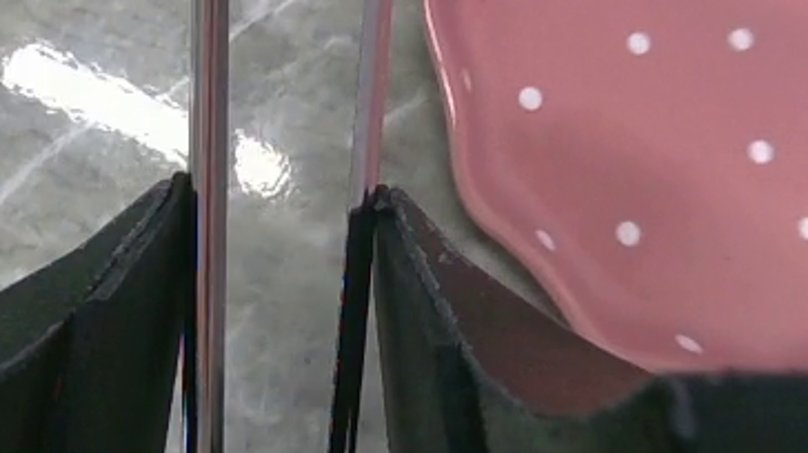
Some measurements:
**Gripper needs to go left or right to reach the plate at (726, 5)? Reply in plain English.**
It's right for the plate.

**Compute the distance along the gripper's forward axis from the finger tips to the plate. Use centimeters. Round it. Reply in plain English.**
Approximately 10 centimeters.

